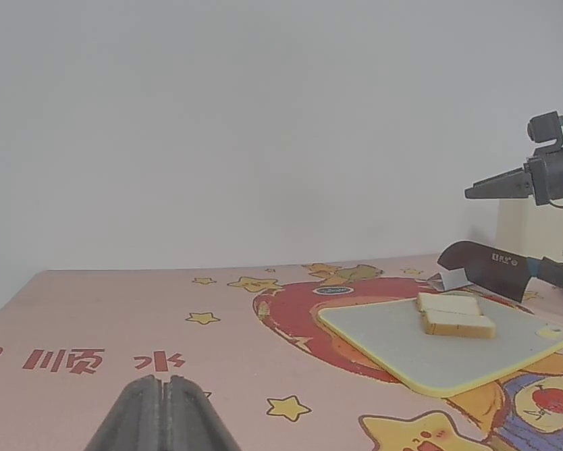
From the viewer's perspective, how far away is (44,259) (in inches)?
19.88

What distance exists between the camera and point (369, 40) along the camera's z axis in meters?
0.738

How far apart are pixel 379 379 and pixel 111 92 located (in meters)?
0.562

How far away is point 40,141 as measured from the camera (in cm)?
48.4

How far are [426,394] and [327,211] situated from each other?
48.4 centimetres

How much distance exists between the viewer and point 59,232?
0.513 m

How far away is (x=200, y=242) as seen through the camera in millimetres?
620

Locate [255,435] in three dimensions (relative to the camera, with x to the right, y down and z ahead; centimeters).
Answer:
(-0.9, 12.9, 20.4)

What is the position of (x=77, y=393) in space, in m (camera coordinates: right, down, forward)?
(-0.136, 0.124, 0.210)

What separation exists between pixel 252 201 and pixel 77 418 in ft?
1.656

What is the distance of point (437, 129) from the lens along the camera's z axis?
0.836 metres

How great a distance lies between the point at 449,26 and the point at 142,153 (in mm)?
820

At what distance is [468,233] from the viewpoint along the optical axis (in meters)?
0.911

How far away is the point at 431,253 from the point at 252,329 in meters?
0.619

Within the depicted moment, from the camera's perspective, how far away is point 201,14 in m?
0.582

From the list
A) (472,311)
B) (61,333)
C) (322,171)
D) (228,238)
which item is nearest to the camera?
(61,333)

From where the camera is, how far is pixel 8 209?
469 millimetres

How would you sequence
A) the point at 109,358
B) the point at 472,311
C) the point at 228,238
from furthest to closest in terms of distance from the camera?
the point at 228,238, the point at 472,311, the point at 109,358

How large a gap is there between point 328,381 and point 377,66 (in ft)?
2.229

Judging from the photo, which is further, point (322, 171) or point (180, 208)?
point (322, 171)

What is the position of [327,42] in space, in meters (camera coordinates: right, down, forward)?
(0.111, -0.367, 0.695)

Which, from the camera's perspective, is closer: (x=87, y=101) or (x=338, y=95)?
(x=87, y=101)

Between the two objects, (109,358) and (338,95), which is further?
(338,95)
